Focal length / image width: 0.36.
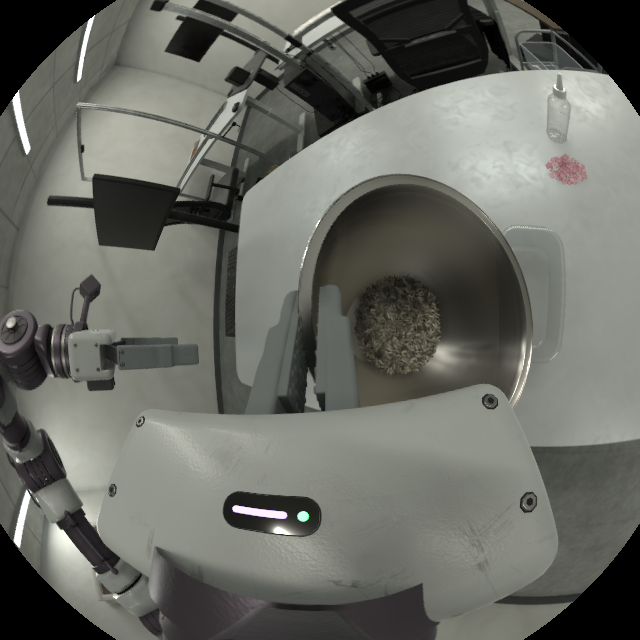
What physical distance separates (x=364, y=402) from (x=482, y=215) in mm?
189

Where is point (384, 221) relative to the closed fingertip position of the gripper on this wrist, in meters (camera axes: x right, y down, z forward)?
(0.057, -0.065, 0.032)

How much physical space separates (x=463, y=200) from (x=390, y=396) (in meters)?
0.186

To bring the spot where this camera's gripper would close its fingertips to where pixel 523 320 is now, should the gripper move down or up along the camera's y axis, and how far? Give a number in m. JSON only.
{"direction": "down", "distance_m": 0.020}

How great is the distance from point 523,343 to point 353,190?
0.184 m

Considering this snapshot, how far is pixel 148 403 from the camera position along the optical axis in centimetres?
190.5

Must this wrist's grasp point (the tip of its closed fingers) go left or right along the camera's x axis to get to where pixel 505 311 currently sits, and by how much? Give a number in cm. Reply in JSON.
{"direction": "right", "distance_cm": 17.5}

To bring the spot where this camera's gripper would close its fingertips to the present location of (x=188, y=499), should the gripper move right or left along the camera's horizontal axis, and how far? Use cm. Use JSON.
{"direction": "left", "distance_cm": 2.5}

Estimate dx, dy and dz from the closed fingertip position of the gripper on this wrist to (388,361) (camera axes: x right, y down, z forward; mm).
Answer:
(73, 62, 81)

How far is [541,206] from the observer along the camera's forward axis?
19.1cm

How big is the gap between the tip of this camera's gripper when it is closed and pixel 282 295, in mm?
438

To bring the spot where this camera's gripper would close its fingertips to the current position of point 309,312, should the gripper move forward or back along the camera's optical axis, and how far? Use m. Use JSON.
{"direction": "back", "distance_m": 0.035}

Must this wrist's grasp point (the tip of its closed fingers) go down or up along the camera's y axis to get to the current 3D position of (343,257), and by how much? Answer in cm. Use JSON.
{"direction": "up", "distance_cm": 3.5}

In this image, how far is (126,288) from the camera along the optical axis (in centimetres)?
177.0

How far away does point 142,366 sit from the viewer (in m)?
0.175

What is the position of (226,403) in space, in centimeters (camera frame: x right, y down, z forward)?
(-115.5, 103.1, 253.4)

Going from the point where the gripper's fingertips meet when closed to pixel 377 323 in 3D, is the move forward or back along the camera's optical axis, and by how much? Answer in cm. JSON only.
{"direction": "forward", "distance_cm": 8.2}

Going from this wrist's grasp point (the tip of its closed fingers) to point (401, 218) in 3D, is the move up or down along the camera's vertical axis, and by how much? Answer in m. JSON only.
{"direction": "up", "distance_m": 0.069}

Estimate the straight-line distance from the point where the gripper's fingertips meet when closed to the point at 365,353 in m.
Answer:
0.117

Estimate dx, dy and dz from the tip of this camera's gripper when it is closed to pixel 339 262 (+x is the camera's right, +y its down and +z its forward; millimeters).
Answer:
(19, -30, 46)
